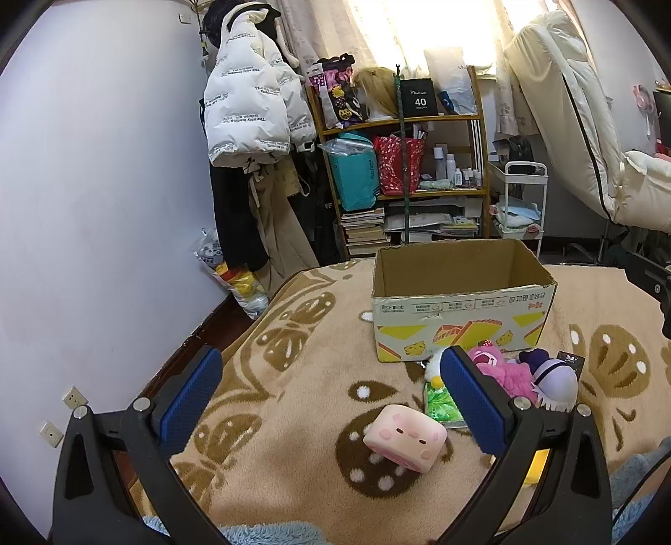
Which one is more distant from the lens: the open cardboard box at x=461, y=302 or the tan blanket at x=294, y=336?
tan blanket
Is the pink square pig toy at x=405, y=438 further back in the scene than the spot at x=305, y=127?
No
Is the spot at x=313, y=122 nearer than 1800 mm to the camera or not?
Yes
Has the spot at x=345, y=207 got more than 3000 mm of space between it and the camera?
No
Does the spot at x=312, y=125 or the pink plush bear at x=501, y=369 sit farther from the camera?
spot at x=312, y=125
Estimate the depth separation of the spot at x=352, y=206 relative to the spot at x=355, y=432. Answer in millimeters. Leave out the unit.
818
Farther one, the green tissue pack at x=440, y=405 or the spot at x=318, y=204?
spot at x=318, y=204
